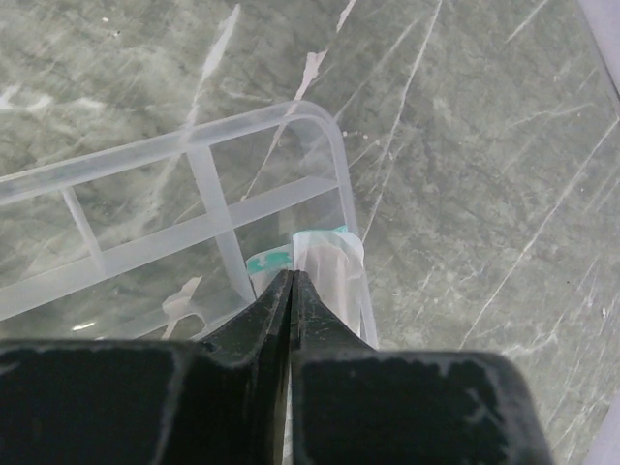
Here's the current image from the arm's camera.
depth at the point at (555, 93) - 275 mm
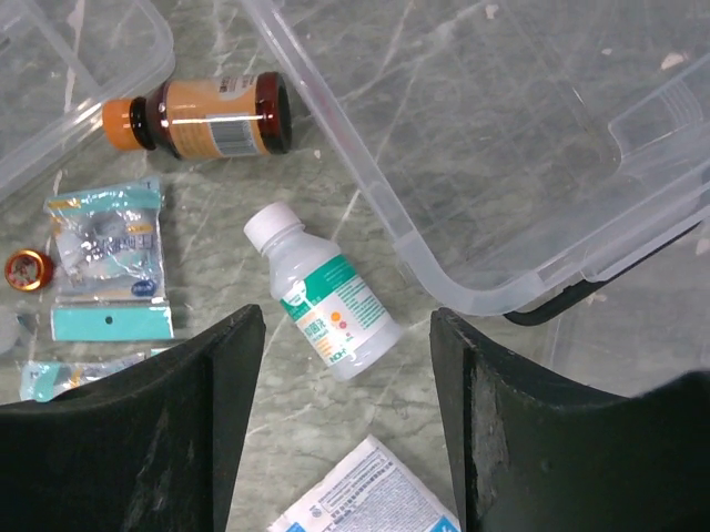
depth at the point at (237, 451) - 121 mm
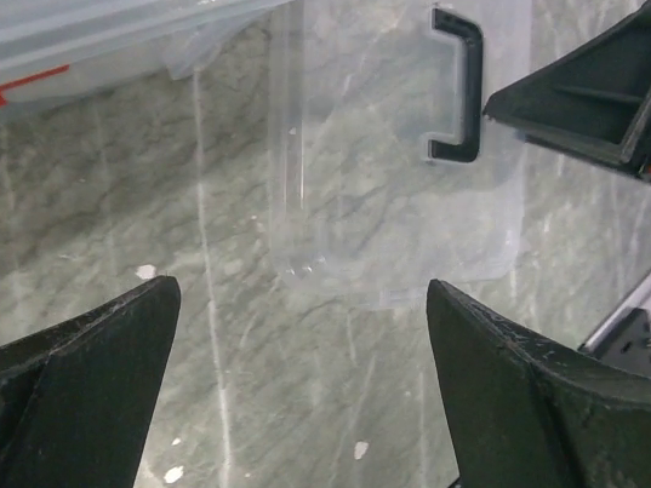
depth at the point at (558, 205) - 357 mm
